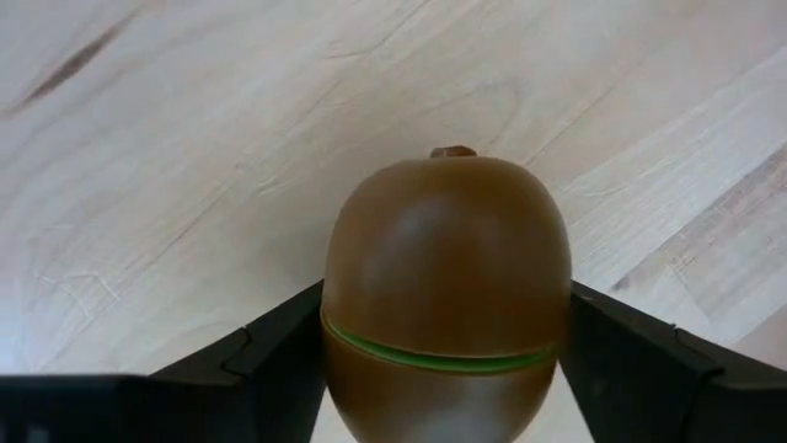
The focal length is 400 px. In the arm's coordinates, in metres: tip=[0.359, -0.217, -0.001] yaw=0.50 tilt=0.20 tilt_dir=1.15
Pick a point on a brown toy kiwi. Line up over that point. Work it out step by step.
Brown toy kiwi: at (446, 293)
Spot straight below the gripper: (434, 294)
Gap right in the image ~ -0.008 m (as if seen from straight overhead; perspective puts the point's pixel right of the landing spot)
Gap up in the image ~ 0.018 m
Image right, in the arm's axes = (cos(yaw), sin(yaw)) = (cos(0.50), sin(0.50)) = (0.878, 0.479)
Image up, in the arm's axes = (-sin(yaw), cos(yaw)) = (-0.479, 0.878)
Move = gap right * image right + gap up * image up = -0.008 * (0.878, 0.479) + 0.018 * (-0.479, 0.878) = (-0.016, 0.012) m
Target = tip + move = (0.359, -0.217) + (-0.016, 0.012) = (0.343, -0.205) m
Length of the move = sqrt((-0.016)**2 + 0.012**2) = 0.02000 m
Lined up already (within 0.02 m)? 0.02000 >= 0.02, so no
